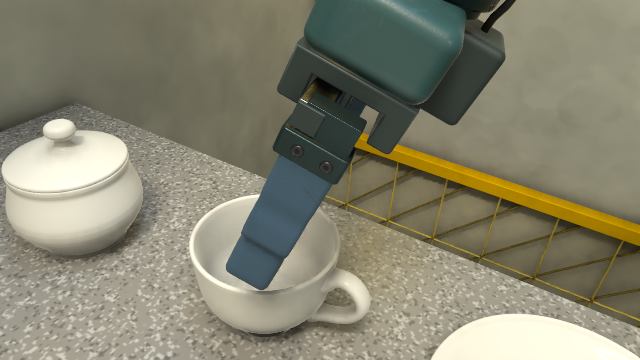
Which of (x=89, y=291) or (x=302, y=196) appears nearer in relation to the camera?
(x=302, y=196)

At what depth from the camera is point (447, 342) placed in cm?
28.2

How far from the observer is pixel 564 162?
81.9 centimetres

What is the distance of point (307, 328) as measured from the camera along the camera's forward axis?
309 mm

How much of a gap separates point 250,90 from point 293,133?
27.67 inches

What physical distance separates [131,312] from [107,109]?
1.180 ft

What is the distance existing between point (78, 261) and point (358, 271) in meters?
0.20

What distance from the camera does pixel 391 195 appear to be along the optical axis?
3.411 feet

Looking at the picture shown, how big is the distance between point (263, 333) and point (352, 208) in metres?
0.84

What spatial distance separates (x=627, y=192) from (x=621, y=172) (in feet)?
0.12

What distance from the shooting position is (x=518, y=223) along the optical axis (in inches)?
36.01

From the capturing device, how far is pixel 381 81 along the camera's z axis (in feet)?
0.52

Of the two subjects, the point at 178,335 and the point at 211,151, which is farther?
the point at 211,151

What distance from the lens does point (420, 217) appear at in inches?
40.41

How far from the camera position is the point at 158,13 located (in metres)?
0.61

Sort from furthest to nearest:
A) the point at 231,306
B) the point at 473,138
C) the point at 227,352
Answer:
the point at 473,138
the point at 227,352
the point at 231,306

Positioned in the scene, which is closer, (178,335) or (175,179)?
(178,335)

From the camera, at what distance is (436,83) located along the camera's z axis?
15.6 centimetres

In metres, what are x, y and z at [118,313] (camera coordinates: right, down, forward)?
(-0.128, 0.085, 0.310)

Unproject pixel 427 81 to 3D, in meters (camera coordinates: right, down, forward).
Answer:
(0.034, -0.031, 0.154)

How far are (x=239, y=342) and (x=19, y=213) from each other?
0.17m

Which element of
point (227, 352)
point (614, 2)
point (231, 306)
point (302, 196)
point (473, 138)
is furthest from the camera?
point (473, 138)

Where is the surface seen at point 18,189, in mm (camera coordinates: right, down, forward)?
(-189, 6, 305)
